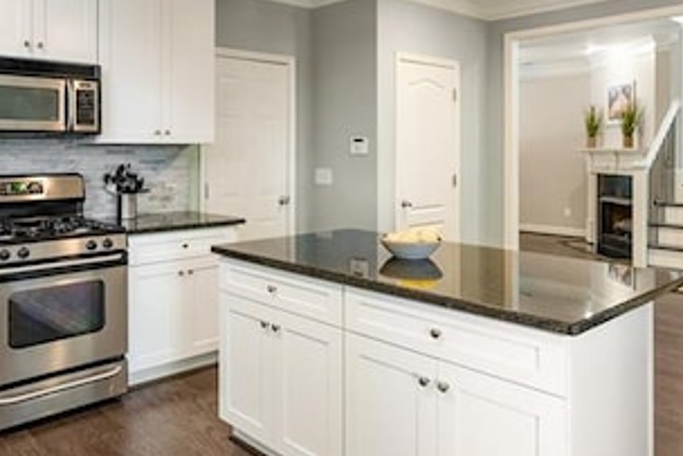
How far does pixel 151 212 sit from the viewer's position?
413cm

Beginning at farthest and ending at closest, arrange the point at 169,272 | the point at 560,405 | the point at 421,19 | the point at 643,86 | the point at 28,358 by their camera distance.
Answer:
the point at 643,86, the point at 421,19, the point at 169,272, the point at 28,358, the point at 560,405

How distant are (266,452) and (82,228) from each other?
57.0 inches

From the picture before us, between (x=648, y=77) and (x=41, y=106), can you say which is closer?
(x=41, y=106)

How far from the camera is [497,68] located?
5.67m

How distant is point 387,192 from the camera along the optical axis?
4.76m

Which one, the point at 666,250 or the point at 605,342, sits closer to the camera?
the point at 605,342

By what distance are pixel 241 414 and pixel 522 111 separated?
7888 millimetres

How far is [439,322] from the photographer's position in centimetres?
210

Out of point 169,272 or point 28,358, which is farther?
point 169,272

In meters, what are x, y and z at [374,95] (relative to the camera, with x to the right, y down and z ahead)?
(0.22, -0.99, 4.61)

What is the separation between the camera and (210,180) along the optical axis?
4.40 metres

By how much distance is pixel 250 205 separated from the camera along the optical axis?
15.5ft

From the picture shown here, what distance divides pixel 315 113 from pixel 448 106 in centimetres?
110

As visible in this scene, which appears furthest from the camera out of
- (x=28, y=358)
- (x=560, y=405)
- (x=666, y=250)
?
(x=666, y=250)

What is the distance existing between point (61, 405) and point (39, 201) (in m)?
1.13

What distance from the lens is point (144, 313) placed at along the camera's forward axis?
3525 mm

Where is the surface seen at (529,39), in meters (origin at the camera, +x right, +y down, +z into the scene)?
(1.57, -1.64, 5.50)

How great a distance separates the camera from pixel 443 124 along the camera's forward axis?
5.25 meters

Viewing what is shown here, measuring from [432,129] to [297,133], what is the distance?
1074 mm

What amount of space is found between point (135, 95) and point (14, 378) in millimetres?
1656

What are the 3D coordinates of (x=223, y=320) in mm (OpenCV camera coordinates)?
(-546, 401, 2884)

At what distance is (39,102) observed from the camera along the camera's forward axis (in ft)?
10.1
